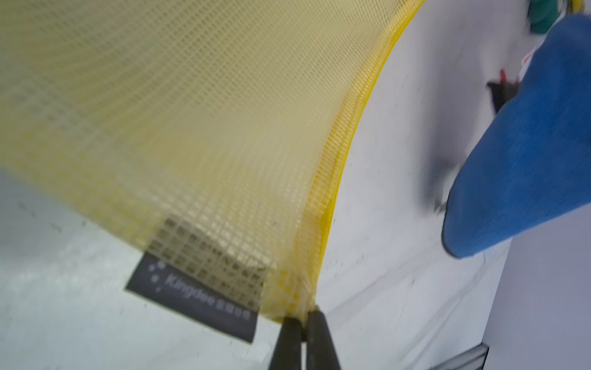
Input: Next: the point at (507, 43) or the point at (587, 167), which is closer to the camera?
Output: the point at (587, 167)
Input: Guess how far the point at (202, 331) is from the lens.
Output: approx. 183 mm
Input: Depth to the point at (491, 274), please.
Output: approx. 592 mm
